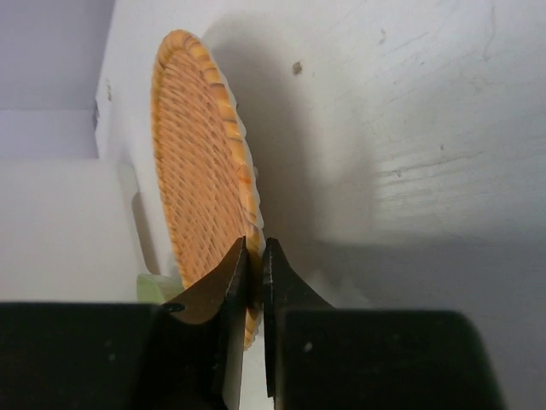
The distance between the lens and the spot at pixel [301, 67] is 13.9 centimetres.
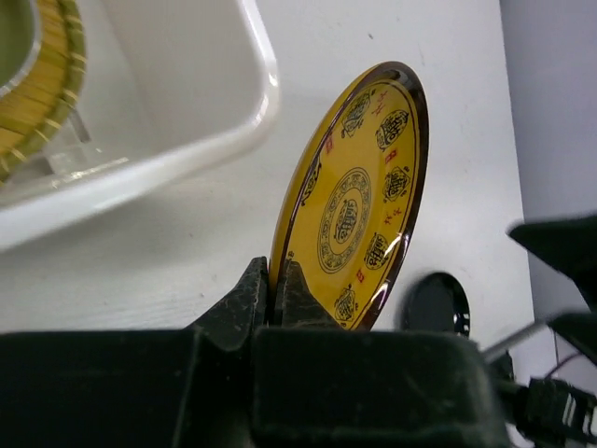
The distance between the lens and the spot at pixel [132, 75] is 30.0 centimetres.
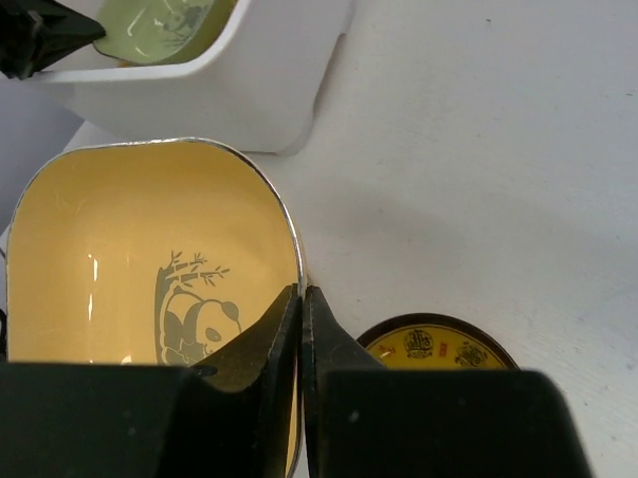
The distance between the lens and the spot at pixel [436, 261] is 34.9 centimetres.
